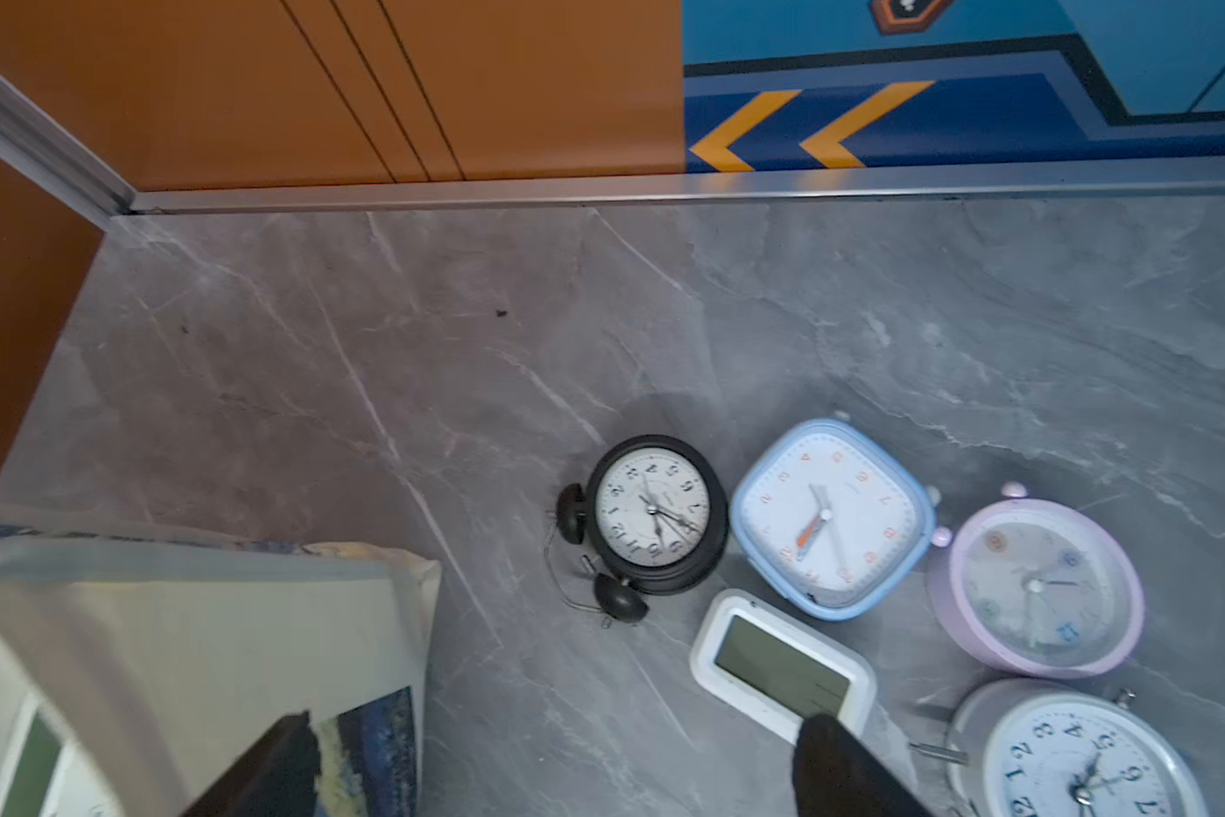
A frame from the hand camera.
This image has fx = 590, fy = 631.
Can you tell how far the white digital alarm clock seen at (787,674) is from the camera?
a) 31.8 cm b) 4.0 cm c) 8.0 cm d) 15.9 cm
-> a
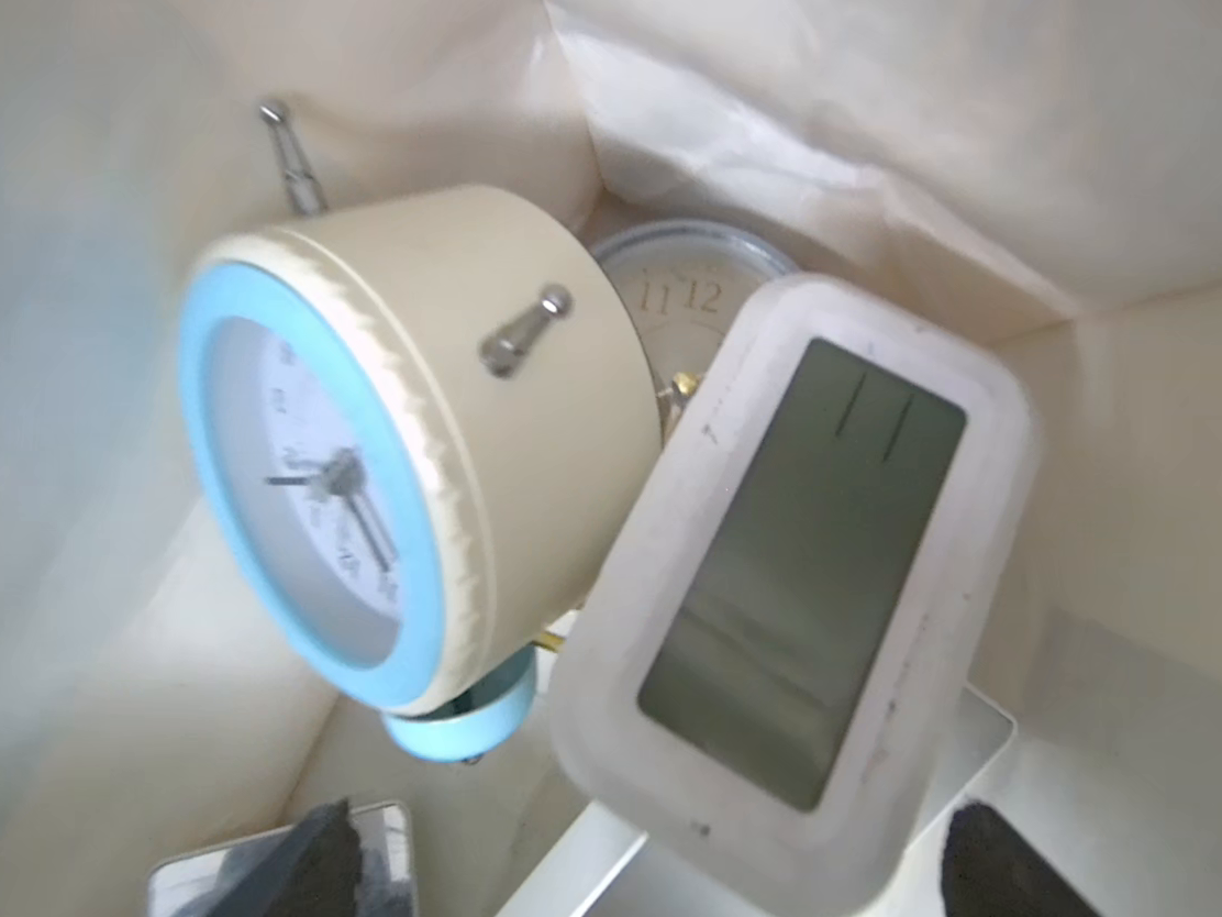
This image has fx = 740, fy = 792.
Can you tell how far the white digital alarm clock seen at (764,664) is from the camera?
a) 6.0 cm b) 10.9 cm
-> b
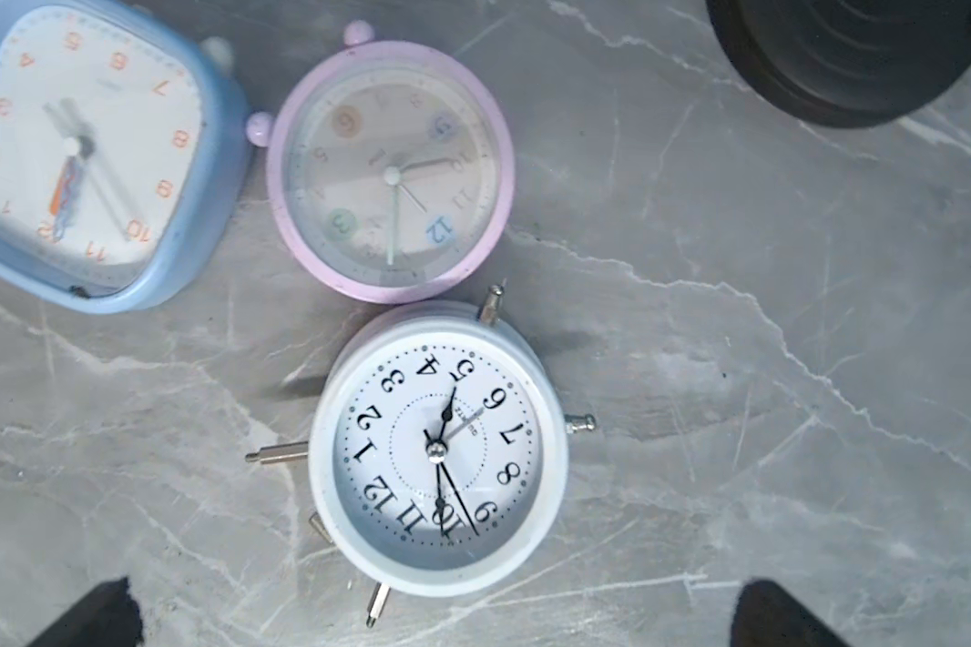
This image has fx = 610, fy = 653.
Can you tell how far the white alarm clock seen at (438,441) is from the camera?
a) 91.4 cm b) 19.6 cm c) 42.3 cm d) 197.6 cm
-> b
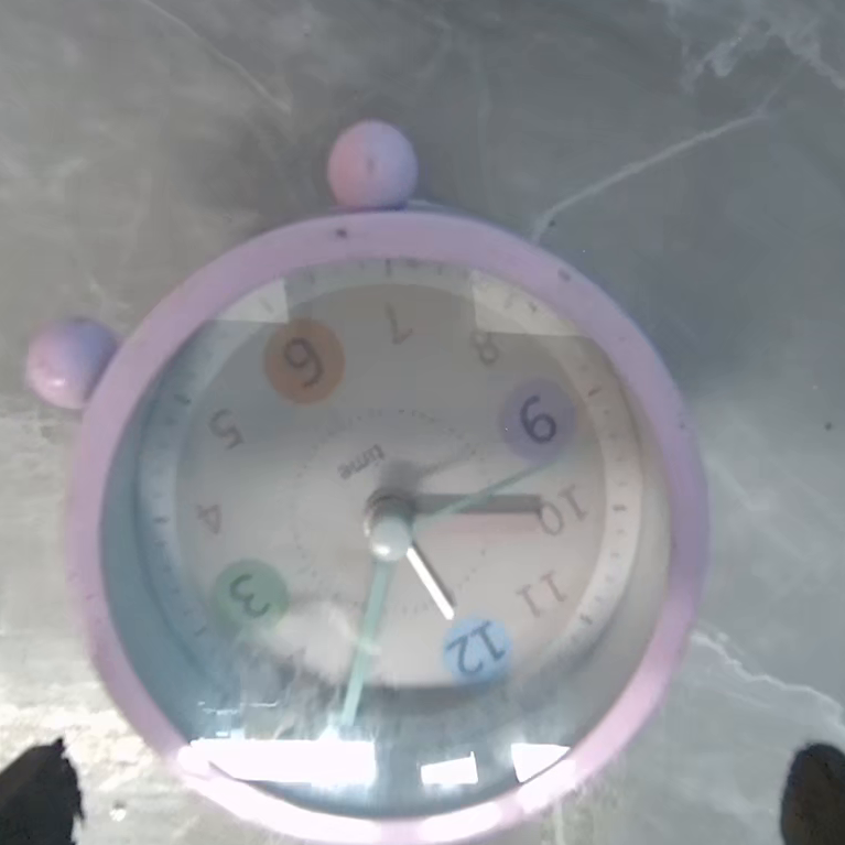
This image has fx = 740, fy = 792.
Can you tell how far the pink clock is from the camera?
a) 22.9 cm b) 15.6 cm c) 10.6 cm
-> c
